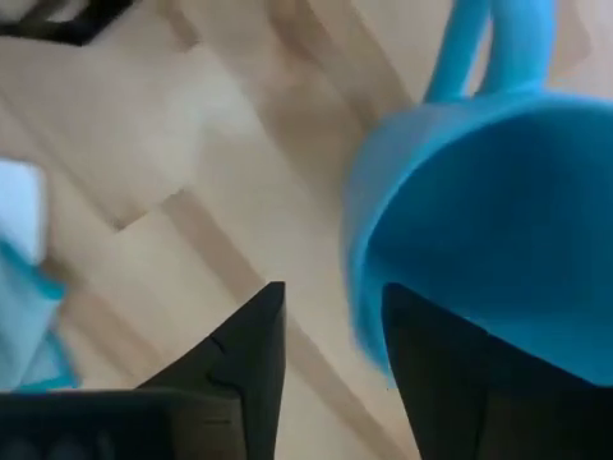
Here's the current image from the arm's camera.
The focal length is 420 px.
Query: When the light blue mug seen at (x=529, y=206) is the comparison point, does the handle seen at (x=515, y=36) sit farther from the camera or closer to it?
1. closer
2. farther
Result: 1
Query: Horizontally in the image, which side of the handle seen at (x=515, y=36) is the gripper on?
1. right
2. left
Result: 2
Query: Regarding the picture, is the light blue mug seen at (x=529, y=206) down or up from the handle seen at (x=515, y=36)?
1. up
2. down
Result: 2
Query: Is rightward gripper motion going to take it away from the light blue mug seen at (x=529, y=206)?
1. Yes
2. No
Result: 2
